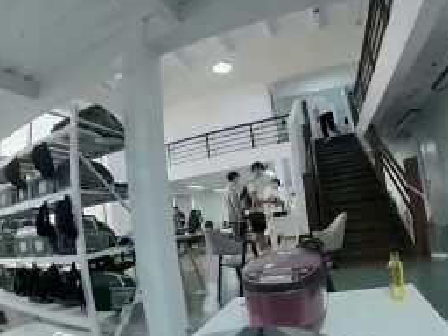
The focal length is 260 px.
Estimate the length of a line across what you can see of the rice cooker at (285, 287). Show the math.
True size ≈ 23.6 cm
Edges: (243, 286), (326, 289)
Apparent size = √((326 − 243)² + (289 − 286)²) = 83 px
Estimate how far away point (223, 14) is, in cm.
171.0
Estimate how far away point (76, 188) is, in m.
1.451
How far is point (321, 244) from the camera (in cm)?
177.9
